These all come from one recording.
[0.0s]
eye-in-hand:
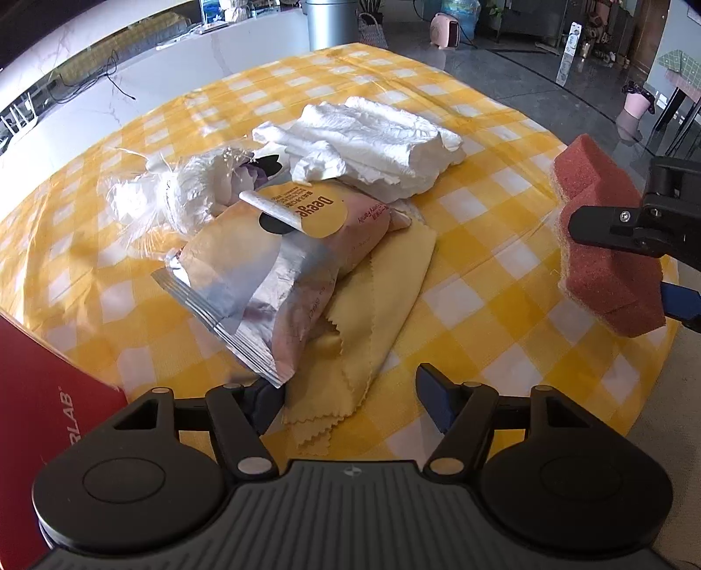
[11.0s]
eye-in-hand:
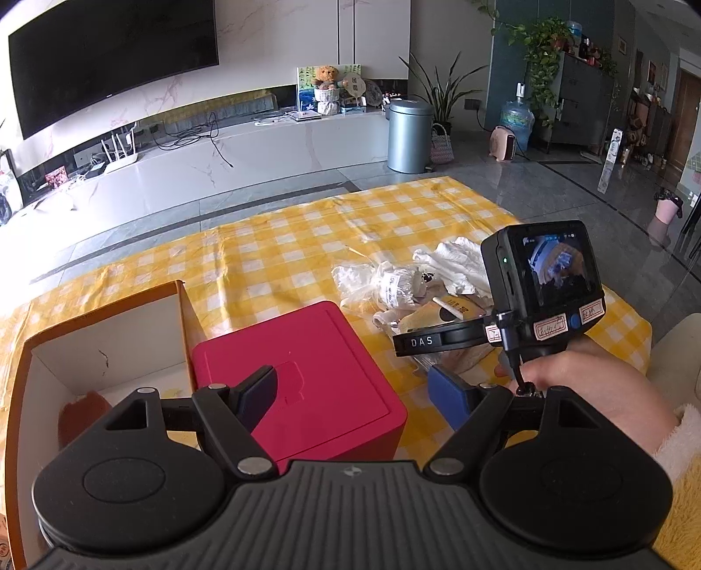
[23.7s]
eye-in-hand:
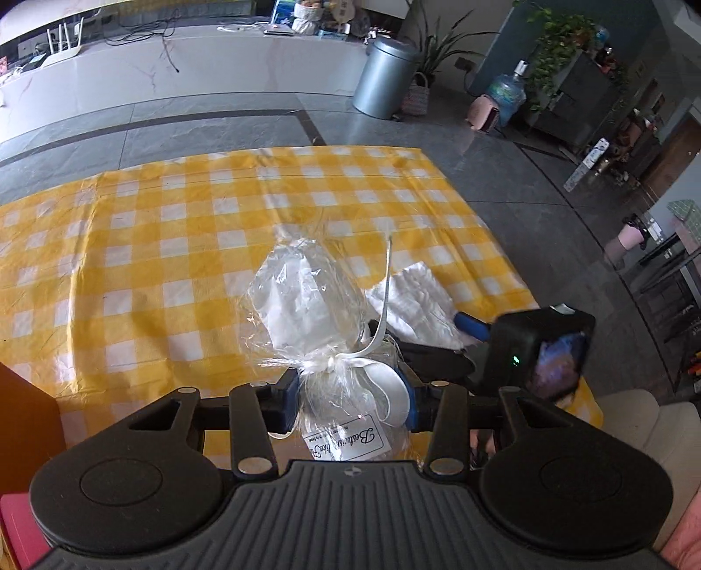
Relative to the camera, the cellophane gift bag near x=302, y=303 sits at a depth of 145 mm.
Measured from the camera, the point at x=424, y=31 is 1414 mm away.
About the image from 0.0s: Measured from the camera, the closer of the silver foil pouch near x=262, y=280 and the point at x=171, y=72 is the silver foil pouch near x=262, y=280.
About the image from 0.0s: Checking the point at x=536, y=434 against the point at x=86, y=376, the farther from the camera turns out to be the point at x=86, y=376.
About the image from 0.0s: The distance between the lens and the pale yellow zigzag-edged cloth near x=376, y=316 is 165 mm.
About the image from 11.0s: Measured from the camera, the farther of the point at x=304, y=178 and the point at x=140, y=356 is the point at x=304, y=178.
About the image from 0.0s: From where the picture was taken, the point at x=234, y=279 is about 134 mm away.
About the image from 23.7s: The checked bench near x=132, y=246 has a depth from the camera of 280 mm.
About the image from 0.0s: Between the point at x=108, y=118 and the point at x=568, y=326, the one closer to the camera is the point at x=568, y=326.
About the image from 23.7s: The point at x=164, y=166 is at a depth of 351 mm.
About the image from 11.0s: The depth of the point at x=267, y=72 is 1446 mm.
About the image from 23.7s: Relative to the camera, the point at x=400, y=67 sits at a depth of 1222 mm.
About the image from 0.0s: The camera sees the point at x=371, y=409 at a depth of 149 mm.
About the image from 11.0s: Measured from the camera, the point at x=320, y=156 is 1664 mm away.
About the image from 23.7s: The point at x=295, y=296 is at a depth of 146 mm.
